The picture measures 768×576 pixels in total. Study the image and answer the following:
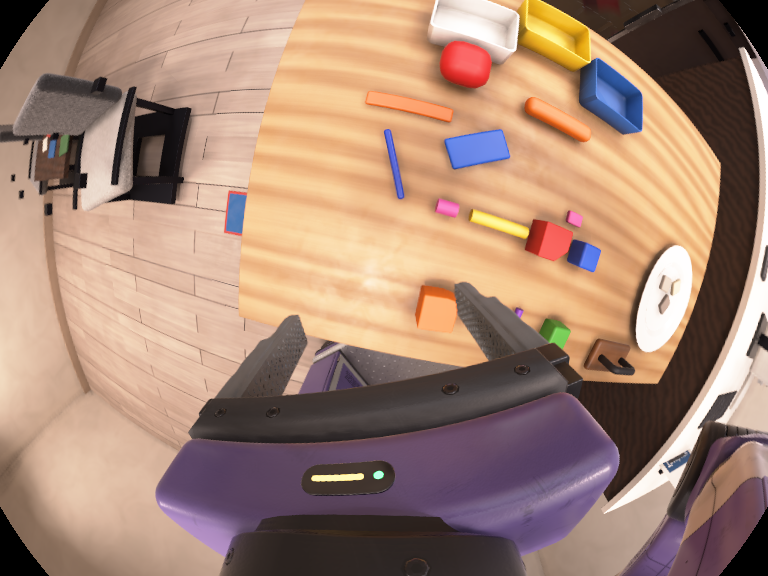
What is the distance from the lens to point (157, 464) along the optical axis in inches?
64.60

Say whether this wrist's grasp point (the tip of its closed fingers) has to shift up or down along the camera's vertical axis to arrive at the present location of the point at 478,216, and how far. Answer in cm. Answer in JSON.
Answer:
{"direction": "up", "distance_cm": 11.4}

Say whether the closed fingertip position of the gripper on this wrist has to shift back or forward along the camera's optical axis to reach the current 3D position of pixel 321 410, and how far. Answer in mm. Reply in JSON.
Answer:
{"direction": "back", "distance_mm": 119}

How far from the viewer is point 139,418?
1.840m

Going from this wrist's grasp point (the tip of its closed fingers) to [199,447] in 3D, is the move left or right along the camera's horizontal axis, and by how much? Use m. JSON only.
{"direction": "left", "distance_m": 0.046}

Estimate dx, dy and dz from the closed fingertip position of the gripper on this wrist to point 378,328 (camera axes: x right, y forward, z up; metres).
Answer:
(-0.004, 0.223, -0.043)

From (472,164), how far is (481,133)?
0.159 feet

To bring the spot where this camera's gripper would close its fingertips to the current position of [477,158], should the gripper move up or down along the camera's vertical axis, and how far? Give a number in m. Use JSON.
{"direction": "up", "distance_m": 0.194}

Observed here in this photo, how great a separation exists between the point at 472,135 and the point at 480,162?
0.039m

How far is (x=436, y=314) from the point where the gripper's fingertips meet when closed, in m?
0.180

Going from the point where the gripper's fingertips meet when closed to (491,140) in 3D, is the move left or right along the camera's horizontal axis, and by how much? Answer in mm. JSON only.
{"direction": "right", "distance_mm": 152}

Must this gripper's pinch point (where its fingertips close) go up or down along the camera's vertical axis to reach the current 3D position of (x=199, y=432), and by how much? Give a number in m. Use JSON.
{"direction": "down", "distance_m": 0.025}

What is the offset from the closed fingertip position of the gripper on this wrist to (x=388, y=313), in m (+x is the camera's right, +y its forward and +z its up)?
(0.011, 0.214, -0.019)

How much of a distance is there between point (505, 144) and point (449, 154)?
0.085 m

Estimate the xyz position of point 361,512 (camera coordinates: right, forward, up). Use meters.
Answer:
(-0.004, 0.035, -0.039)

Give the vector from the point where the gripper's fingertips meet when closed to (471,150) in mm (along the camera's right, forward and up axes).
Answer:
(122, 128, 204)

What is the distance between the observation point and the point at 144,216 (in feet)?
3.801

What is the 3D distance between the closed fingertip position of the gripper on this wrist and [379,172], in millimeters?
230

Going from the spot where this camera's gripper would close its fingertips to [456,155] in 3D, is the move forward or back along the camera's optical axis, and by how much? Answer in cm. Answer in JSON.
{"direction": "forward", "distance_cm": 13.1}

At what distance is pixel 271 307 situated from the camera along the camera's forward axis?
1.320 feet
